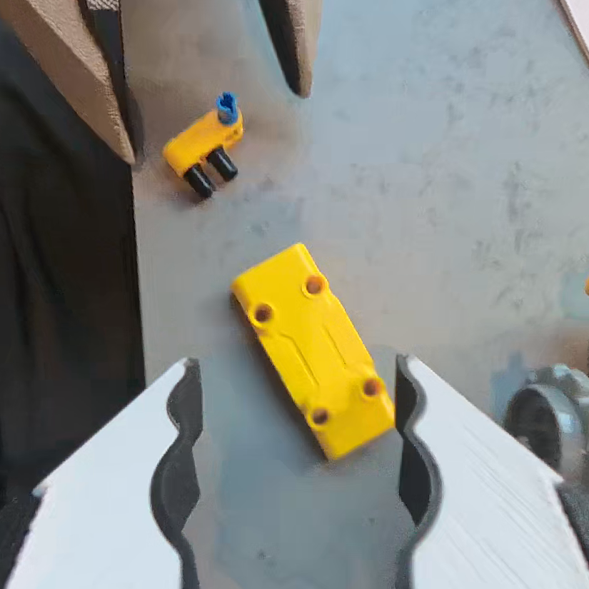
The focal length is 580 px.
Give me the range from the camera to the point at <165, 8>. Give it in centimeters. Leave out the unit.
18.4
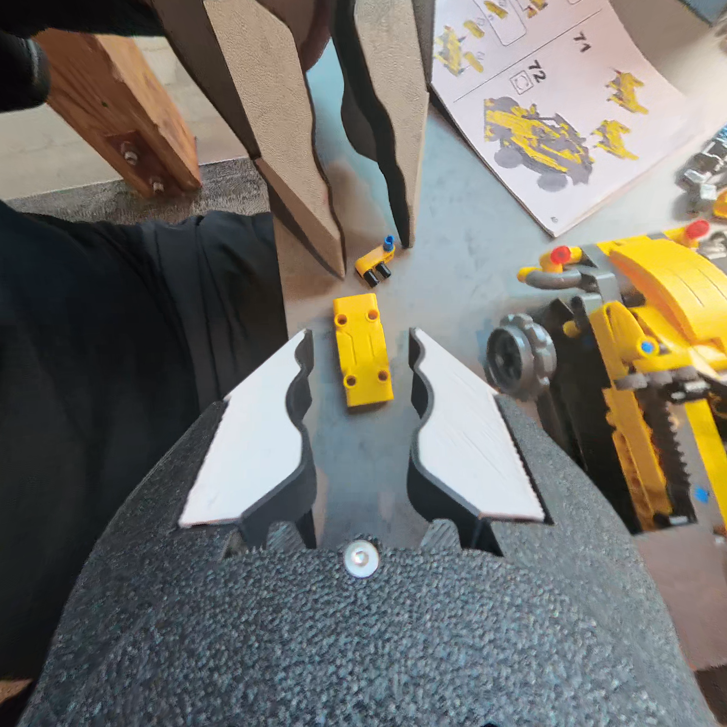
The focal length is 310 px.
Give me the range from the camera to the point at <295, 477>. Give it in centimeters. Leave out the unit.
6.9
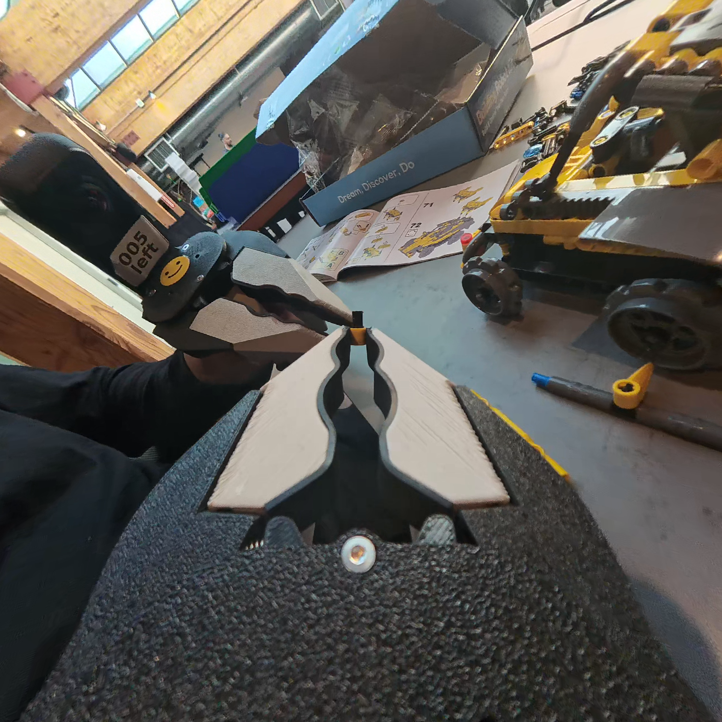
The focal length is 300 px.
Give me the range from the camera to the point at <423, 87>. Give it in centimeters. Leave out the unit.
40.6
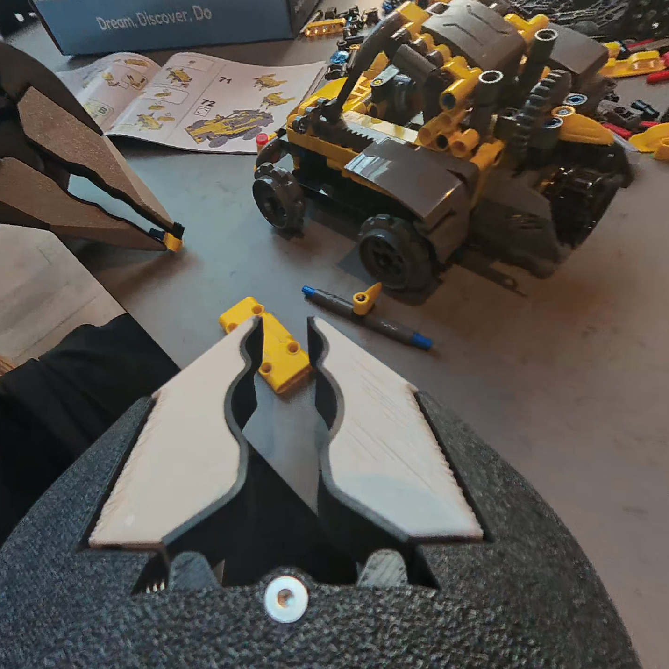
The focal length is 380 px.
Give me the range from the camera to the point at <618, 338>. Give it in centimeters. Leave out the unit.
17.4
